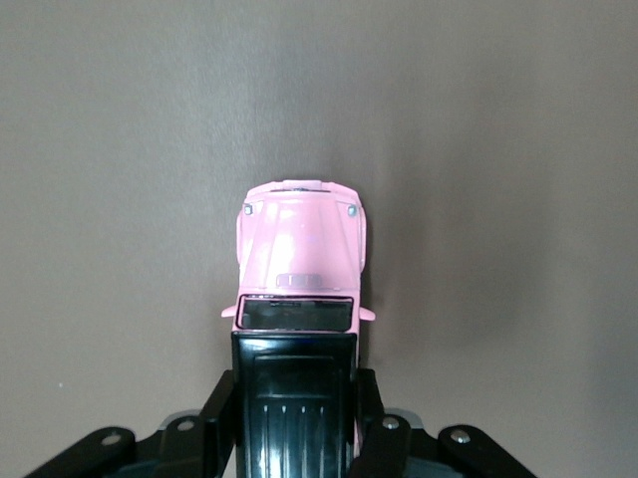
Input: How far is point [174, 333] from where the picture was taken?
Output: Maybe 6.9in.
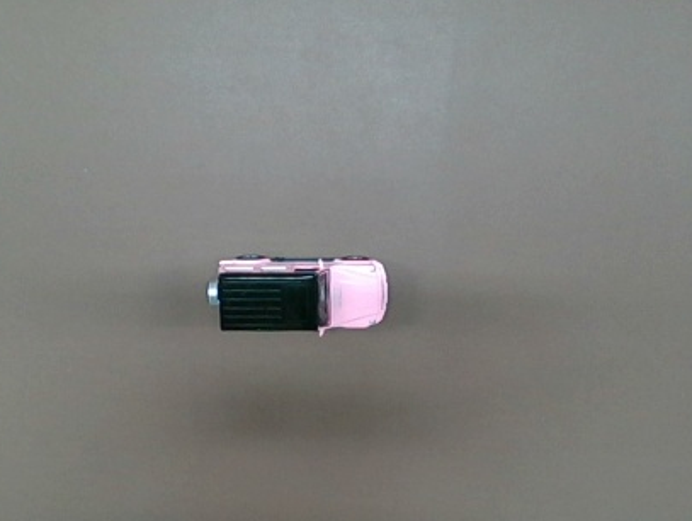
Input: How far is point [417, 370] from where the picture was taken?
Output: Maybe 20.7in.
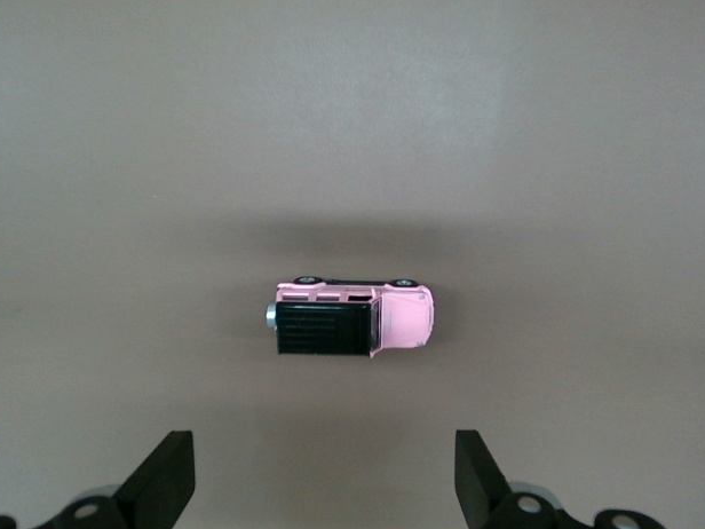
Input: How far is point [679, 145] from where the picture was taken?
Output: Maybe 13.1in.
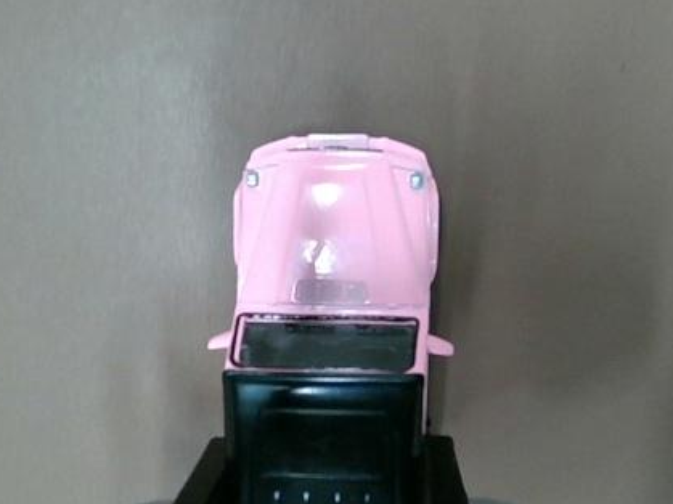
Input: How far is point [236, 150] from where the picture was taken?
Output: Maybe 6.8in.
